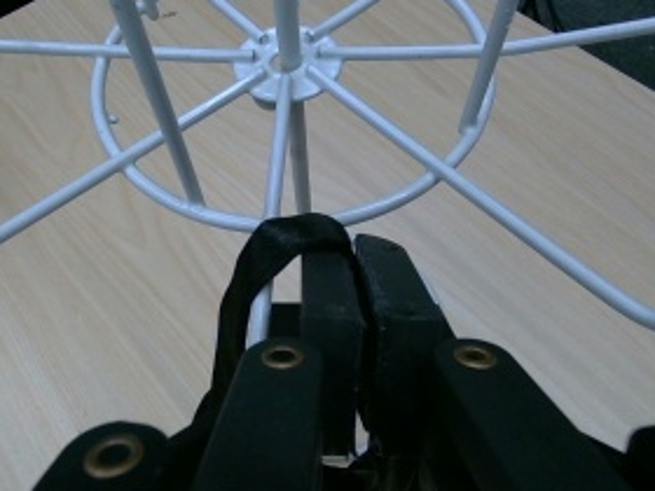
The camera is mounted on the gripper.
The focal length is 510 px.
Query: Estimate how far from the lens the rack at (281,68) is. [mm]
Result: 126 mm
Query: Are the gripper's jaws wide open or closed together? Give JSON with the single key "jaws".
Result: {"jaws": "closed together"}
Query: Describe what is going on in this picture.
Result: A black gripper is holding a piece of black fabric that looks like a strap. Behind it is a white metal frame with rods spreading out from a round hub and a ring joining them. Everything is above or on a pale wood-grain table.
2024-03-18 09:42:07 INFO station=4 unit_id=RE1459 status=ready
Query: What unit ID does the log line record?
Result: The unit ID is RE1459.
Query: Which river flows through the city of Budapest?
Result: The Danube flows through Budapest.
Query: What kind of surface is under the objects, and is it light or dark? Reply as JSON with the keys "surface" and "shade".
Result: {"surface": "wood-grain tabletop", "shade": "light"}
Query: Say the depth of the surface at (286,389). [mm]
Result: 65 mm
